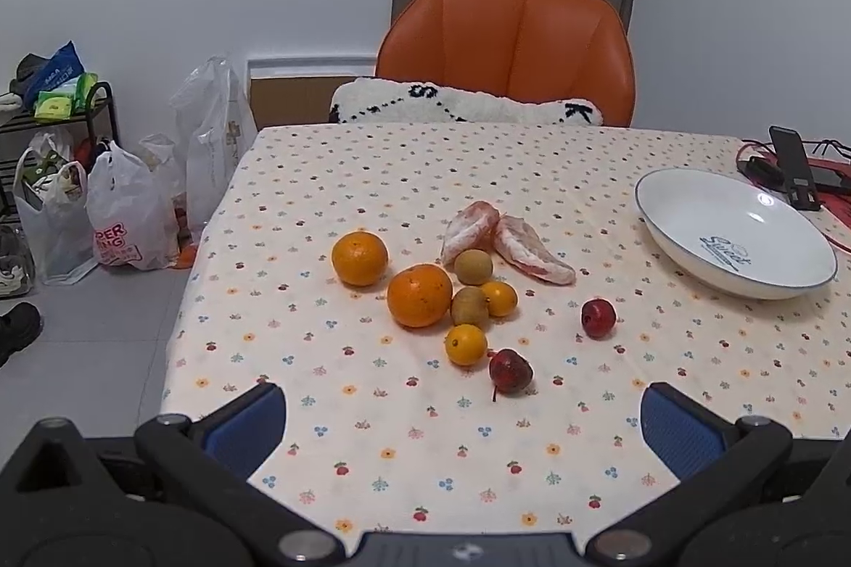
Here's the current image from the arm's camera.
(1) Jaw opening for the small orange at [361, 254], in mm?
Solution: about 39 millimeters
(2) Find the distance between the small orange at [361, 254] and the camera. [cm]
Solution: about 36.9 centimeters
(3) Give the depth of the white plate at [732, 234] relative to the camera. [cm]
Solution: about 50.1 centimeters
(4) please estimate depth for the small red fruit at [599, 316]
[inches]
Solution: about 14.1 inches
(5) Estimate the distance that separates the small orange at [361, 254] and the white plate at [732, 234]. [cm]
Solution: about 36.6 centimeters
